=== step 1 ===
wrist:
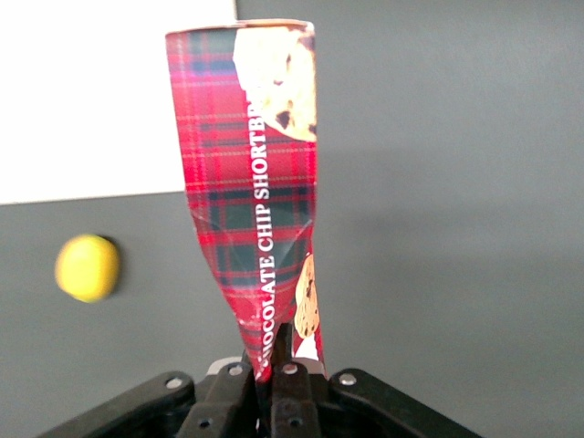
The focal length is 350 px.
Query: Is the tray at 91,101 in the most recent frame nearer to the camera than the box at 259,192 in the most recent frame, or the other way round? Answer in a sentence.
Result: Of the box at 259,192 in the most recent frame and the tray at 91,101 in the most recent frame, the shallower in depth is the box.
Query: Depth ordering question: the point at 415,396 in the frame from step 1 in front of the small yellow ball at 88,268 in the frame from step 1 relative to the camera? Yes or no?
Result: No.
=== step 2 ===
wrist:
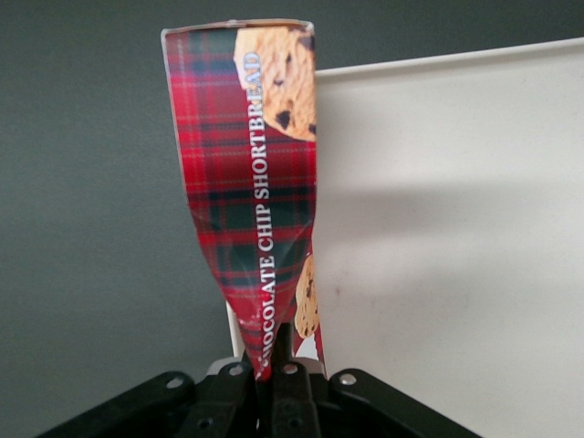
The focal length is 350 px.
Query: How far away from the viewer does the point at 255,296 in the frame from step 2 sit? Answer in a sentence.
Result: The point at 255,296 in the frame from step 2 lies at roughly 11.1 centimetres from the camera.
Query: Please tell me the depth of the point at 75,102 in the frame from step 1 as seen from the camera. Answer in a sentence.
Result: The picture puts the point at 75,102 in the frame from step 1 at a depth of 39.3 centimetres.
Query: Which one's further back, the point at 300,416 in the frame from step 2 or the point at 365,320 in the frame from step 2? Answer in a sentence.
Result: Of the point at 300,416 in the frame from step 2 and the point at 365,320 in the frame from step 2, the one farther from the camera is the point at 365,320 in the frame from step 2.
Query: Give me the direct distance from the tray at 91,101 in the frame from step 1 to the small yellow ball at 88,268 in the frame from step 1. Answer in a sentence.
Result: The actual distance between the tray at 91,101 in the frame from step 1 and the small yellow ball at 88,268 in the frame from step 1 is close to 19.3 centimetres.
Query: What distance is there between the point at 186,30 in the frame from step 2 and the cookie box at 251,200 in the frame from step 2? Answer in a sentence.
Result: Measured point to point, the point at 186,30 in the frame from step 2 and the cookie box at 251,200 in the frame from step 2 are 4.8 centimetres apart.
